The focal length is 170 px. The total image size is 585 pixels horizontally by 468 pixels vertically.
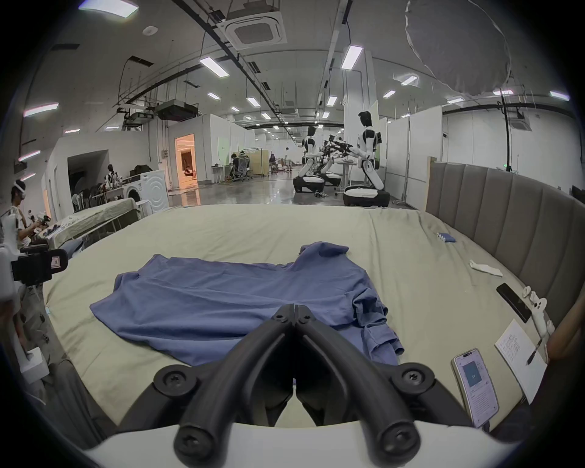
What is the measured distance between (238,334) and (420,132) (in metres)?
3.45

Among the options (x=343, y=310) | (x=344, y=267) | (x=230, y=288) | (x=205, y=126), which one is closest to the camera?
(x=343, y=310)

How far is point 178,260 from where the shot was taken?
1.443 feet

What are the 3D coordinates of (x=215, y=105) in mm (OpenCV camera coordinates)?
(-3847, -6408, 6542)

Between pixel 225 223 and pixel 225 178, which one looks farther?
pixel 225 178

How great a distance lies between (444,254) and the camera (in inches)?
17.53

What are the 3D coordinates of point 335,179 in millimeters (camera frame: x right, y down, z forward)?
(1252, -1569, 4743)

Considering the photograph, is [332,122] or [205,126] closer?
[205,126]

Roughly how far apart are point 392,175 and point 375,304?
4013 mm

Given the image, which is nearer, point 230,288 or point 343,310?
point 343,310

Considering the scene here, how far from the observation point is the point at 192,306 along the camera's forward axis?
293mm

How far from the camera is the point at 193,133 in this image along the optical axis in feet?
19.24

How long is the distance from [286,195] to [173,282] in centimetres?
372.4

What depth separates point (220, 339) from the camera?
23.6cm

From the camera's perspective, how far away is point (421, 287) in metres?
0.33

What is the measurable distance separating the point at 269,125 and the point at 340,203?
632.5 cm

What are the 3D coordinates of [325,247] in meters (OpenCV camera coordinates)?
(0.089, 0.035, 0.463)

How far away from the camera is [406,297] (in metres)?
0.31

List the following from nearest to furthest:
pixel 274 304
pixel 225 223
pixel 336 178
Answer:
pixel 274 304 < pixel 225 223 < pixel 336 178

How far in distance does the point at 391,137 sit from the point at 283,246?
13.603 ft

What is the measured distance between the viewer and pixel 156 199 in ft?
7.30

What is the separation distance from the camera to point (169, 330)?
0.23m

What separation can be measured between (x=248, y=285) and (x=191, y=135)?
8391 millimetres
